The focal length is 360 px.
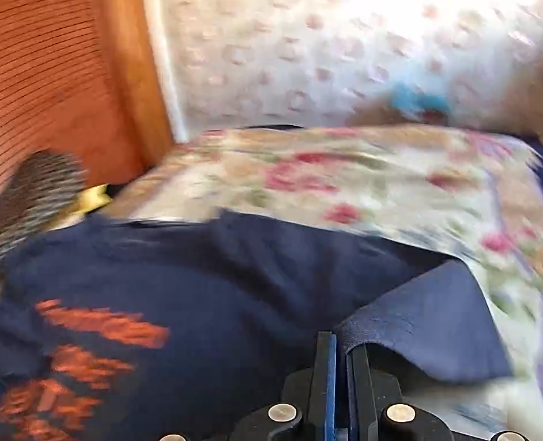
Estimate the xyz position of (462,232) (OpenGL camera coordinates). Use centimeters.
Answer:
(40.4, -2.1, -69.5)

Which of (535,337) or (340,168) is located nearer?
(535,337)

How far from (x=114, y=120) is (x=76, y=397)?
1.182 meters

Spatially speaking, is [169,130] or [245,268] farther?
[169,130]

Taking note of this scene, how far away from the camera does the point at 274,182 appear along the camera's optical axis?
1.049m

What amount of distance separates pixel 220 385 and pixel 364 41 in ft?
5.866

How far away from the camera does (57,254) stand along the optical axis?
0.398 meters

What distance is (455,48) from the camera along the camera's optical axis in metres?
1.449

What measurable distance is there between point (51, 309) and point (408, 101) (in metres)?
1.716

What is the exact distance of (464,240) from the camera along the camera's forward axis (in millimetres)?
673

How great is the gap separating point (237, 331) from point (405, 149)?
976 millimetres

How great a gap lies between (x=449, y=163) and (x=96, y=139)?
45.77 inches

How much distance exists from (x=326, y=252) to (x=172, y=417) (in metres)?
0.187

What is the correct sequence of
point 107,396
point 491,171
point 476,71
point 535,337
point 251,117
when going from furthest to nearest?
point 251,117 > point 476,71 > point 491,171 > point 535,337 > point 107,396

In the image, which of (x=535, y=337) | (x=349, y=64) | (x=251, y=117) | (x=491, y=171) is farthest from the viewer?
(x=251, y=117)

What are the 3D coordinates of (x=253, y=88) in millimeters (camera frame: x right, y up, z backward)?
(-122, 752, -1975)

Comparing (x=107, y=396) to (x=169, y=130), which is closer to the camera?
(x=107, y=396)

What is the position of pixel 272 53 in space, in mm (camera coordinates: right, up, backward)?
(-28, 908, -1823)

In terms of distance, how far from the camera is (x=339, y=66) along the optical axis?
174.3 cm

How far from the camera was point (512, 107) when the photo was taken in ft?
4.774

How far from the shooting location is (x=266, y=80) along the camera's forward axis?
1.923 m

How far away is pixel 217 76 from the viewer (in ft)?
6.598

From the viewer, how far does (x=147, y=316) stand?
1.000 ft
